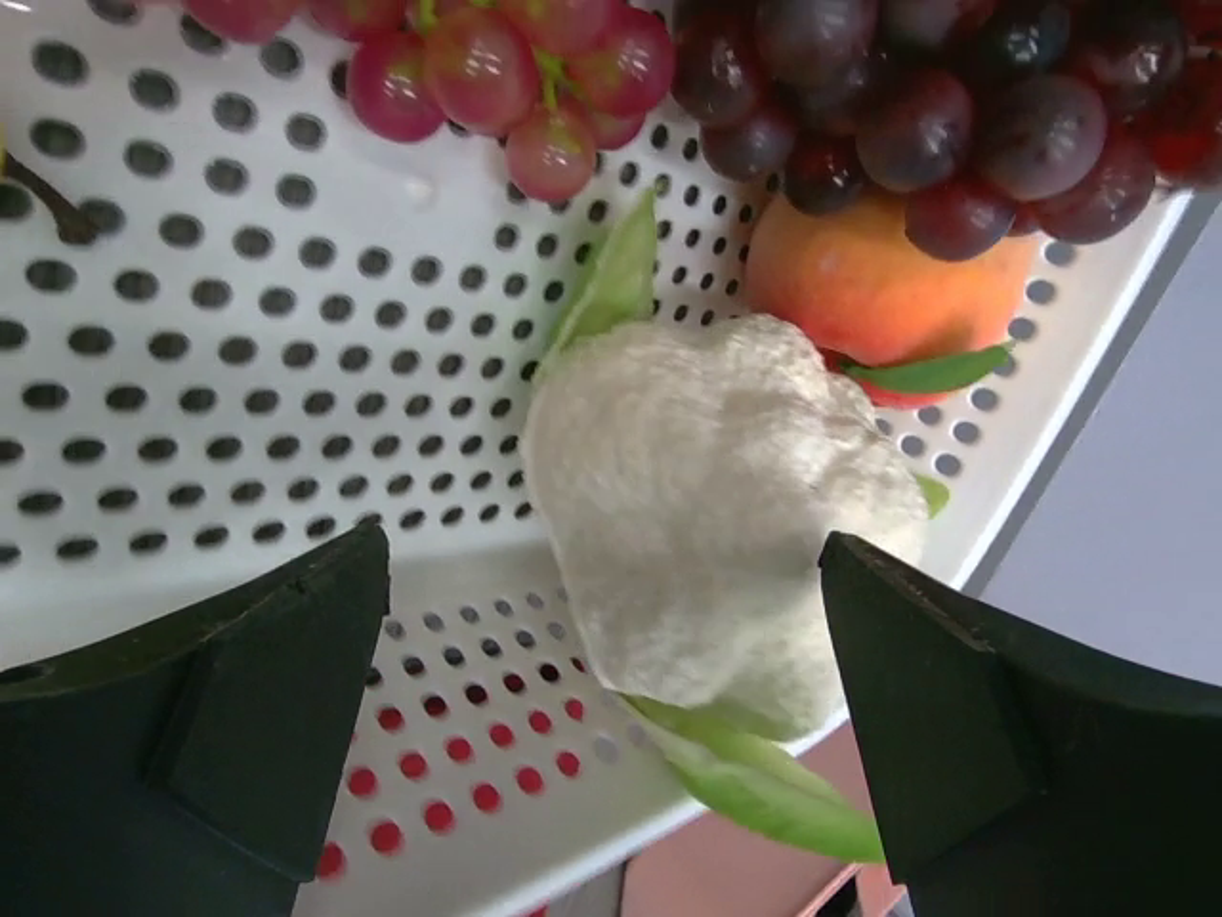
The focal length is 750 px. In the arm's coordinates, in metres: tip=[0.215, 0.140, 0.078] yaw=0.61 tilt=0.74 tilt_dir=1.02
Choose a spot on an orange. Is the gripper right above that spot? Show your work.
Orange: pixel (860, 287)
Where the gripper would land: (561, 515)
Offset right in the image ≈ 0.086 m
Offset up in the image ≈ 0.032 m
Image right, in the arm's axes = (cos(yaw), sin(yaw)) = (cos(0.61), sin(0.61)) = (0.820, 0.573)
Image up, in the arm's axes = (-sin(yaw), cos(yaw)) = (-0.573, 0.820)
Move = offset right × image right + offset up × image up = 0.086 × (0.820, 0.573) + 0.032 × (-0.573, 0.820) = (0.052, 0.076) m
Goal = tip + move = (0.215, 0.140) + (0.052, 0.076) = (0.267, 0.216) m
Distance to move = √(0.052² + 0.076²) = 0.092 m
Lined up (within 0.02 m)? 0.092 ≥ 0.02, so no
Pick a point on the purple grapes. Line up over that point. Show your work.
Purple grapes: pixel (917, 115)
Where the gripper would land: (561, 515)
Offset right in the image ≈ 0.069 m
Offset up in the image ≈ 0.074 m
Image right, in the arm's axes = (cos(yaw), sin(yaw)) = (cos(0.61), sin(0.61)) = (0.820, 0.573)
Image up, in the arm's axes = (-sin(yaw), cos(yaw)) = (-0.573, 0.820)
Move = offset right × image right + offset up × image up = 0.069 × (0.820, 0.573) + 0.074 × (-0.573, 0.820) = (0.014, 0.100) m
Goal = tip + move = (0.215, 0.140) + (0.014, 0.100) = (0.229, 0.240) m
Distance to move = √(0.014² + 0.100²) = 0.101 m
Lined up to begin with (within 0.02 m)? 0.101 ≥ 0.02, so no
